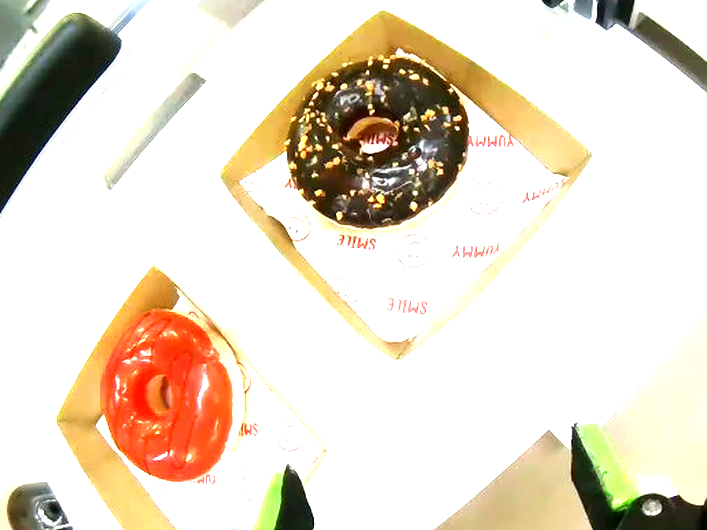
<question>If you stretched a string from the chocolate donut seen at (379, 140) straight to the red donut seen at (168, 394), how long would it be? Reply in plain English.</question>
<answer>About 180 mm, straight-line.</answer>
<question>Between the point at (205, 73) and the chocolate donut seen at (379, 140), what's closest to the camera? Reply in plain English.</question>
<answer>The closer one is the chocolate donut seen at (379, 140).</answer>
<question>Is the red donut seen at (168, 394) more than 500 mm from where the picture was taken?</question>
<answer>Nope.</answer>
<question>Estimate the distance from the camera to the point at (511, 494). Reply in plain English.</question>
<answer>Depth: 221 mm.</answer>
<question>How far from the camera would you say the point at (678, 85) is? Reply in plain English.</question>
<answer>About 207 mm from the camera.</answer>
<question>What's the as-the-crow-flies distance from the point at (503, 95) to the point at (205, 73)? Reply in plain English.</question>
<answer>Straight line: 190 mm.</answer>
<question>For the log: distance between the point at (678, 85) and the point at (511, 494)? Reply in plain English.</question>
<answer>Close to 228 mm.</answer>
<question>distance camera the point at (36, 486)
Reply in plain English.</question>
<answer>I'd estimate 249 mm.</answer>
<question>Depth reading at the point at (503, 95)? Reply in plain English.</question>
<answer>Estimated at 238 mm.</answer>
